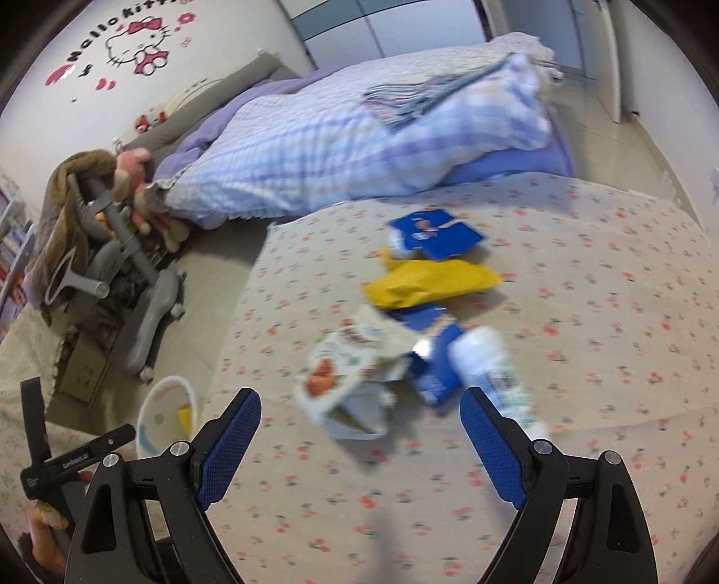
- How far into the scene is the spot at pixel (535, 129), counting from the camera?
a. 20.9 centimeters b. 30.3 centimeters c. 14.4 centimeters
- a
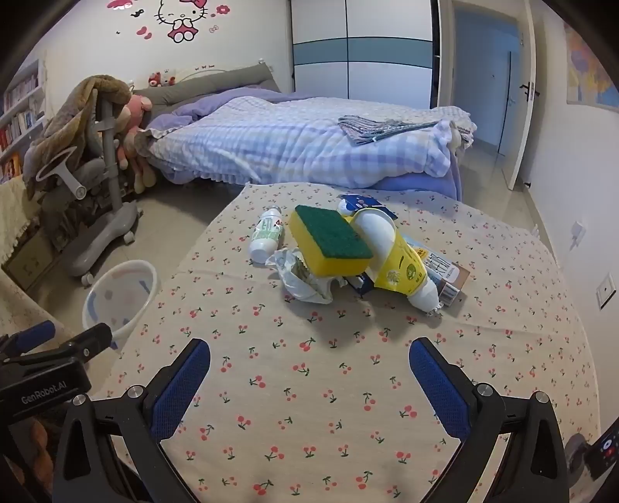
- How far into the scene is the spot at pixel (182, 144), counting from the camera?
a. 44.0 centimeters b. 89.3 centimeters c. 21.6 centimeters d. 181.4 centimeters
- b
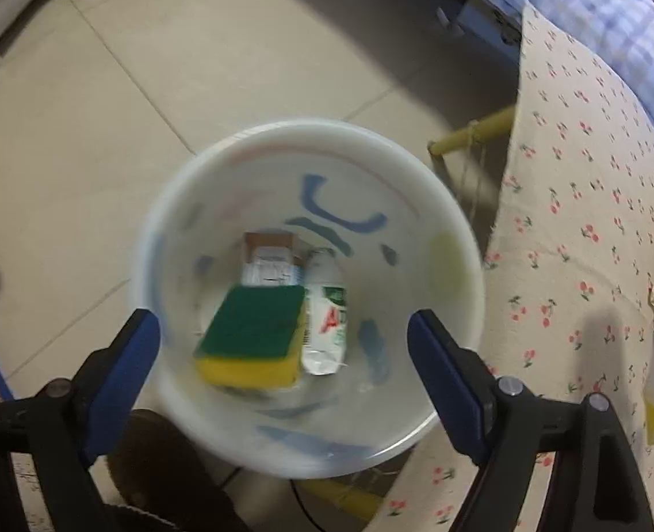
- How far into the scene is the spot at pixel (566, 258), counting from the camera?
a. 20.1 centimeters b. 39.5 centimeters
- a
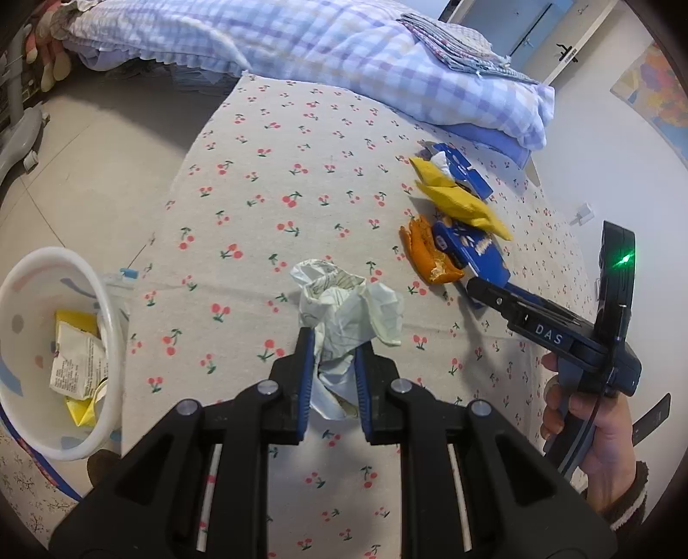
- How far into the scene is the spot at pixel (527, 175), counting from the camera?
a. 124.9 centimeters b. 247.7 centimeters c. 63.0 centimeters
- a
